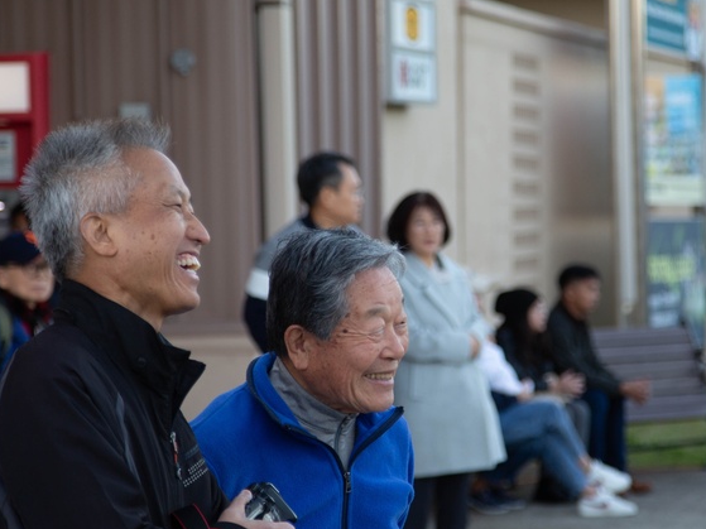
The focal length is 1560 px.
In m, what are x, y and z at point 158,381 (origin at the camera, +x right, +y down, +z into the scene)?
(-0.29, 0.17, 2.33)

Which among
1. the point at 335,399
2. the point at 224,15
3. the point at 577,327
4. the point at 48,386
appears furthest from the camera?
the point at 577,327

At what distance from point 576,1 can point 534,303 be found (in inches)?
801

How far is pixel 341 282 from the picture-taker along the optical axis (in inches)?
109

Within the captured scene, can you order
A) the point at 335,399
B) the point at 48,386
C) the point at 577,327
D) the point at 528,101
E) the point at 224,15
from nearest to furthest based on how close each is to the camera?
1. the point at 48,386
2. the point at 335,399
3. the point at 224,15
4. the point at 577,327
5. the point at 528,101

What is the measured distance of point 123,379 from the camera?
2292 millimetres

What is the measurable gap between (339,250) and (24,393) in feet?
2.47

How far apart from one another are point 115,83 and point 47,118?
0.39 metres

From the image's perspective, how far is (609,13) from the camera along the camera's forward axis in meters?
12.2

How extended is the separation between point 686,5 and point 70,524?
475 inches

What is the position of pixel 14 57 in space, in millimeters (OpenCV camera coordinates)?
(-1702, -1042, 7950)

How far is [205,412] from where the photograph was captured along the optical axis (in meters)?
2.87

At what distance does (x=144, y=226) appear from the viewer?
236 cm

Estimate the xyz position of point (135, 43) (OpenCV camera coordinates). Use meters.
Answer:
(-1.11, -1.13, 8.07)

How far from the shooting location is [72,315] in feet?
7.58

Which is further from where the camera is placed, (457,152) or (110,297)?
(457,152)

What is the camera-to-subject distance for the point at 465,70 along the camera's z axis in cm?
1058

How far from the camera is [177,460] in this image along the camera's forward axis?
240 cm

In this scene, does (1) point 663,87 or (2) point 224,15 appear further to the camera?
(1) point 663,87

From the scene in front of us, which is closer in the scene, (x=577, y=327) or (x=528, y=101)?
(x=577, y=327)

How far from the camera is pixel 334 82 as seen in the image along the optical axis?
855 centimetres

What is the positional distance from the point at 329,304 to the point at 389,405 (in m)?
0.22

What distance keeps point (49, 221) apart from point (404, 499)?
0.87 m
